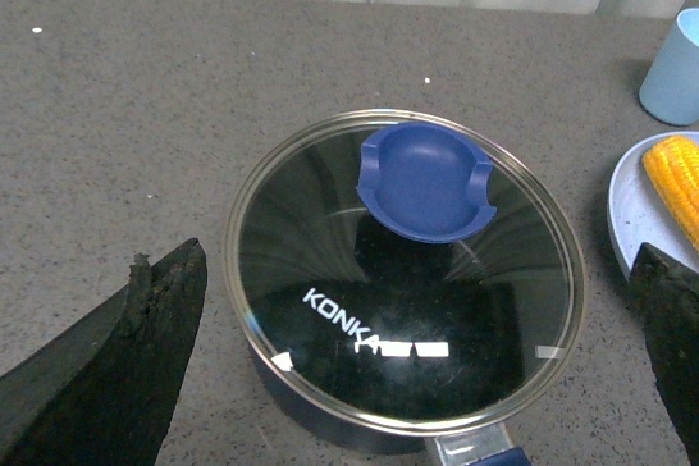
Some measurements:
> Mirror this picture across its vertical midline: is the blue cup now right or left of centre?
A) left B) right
A
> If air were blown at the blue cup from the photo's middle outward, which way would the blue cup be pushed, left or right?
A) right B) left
A
